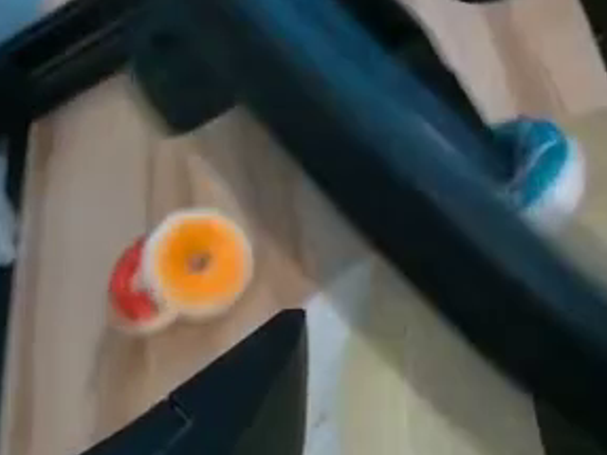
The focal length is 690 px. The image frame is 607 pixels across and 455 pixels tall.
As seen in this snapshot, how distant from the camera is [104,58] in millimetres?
463

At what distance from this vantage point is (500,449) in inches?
9.04

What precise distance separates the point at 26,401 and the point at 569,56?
317mm

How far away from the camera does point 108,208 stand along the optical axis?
16.05 inches

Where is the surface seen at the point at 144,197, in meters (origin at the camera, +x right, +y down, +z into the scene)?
(-0.087, -0.016, 0.395)

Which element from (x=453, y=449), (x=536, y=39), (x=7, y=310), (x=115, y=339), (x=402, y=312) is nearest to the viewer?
(x=453, y=449)

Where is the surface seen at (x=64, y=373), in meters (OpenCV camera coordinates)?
(-0.121, 0.075, 0.365)

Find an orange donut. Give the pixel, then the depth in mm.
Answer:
[206,259], 318 mm

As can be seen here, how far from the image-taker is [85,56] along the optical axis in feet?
1.534

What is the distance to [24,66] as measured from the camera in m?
0.489

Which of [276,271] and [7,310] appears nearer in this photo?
[276,271]

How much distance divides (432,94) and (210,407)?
123 millimetres

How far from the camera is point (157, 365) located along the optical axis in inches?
13.16

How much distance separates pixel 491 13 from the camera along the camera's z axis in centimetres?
32.6

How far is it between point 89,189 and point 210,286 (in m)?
0.147

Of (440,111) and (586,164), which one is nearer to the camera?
(440,111)

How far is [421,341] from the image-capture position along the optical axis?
258mm

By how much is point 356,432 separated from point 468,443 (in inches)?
1.55
